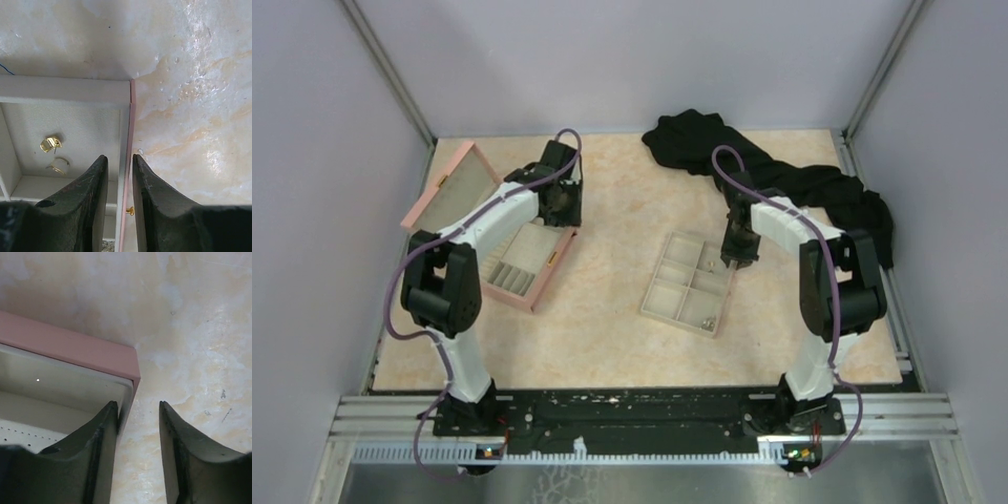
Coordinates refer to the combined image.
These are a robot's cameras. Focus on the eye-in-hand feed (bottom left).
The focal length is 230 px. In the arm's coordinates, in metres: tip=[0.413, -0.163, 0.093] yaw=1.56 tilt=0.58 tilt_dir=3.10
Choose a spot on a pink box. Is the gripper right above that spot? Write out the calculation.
Pink box: pixel (43, 338)
Spot straight below the gripper: (136, 375)
Gap right in the image ≈ -0.064 m
Gap up in the image ≈ 0.042 m
Image right, in the arm's axes = (cos(yaw), sin(yaw)) = (cos(1.56), sin(1.56)) = (0.011, 1.000)
Image up, in the arm's axes = (-sin(yaw), cos(yaw)) = (-1.000, 0.011)
Move = gap right × image right + gap up × image up = -0.064 × (0.011, 1.000) + 0.042 × (-1.000, 0.011) = (-0.043, -0.064) m
New position = tip + move = (0.413, -0.163) + (-0.043, -0.064) = (0.370, -0.227) m
Distance to move = √((-0.043)² + (-0.064)²) = 0.077 m
Lined up (within 0.02 m)? 0.077 ≥ 0.02, so no
